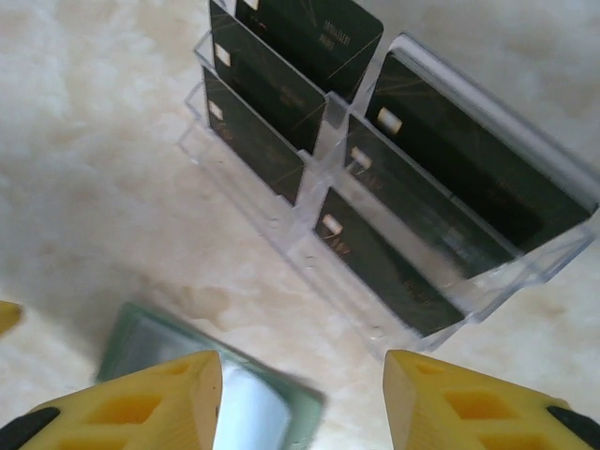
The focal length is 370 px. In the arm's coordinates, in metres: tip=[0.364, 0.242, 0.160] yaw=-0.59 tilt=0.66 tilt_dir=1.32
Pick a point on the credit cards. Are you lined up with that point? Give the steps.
Credit cards: at (310, 37)
Going straight down, the gripper lands at: (358, 322)
Offset right in the image: about -0.008 m
Offset up in the image: about 0.132 m
Image right, in the arm's axes = (cos(yaw), sin(yaw)) = (cos(-0.59), sin(-0.59)) = (0.831, -0.556)
Image up, in the arm's axes = (-sin(yaw), cos(yaw)) = (0.556, 0.831)
Move = offset right * image right + offset up * image up = -0.008 * (0.831, -0.556) + 0.132 * (0.556, 0.831) = (0.067, 0.114) m
Target = tip + move = (0.364, 0.242) + (0.067, 0.114) = (0.431, 0.356) m
Distance to move = sqrt(0.067^2 + 0.114^2) = 0.132 m
Lined up (within 0.02 m)? 0.132 >= 0.02, so no
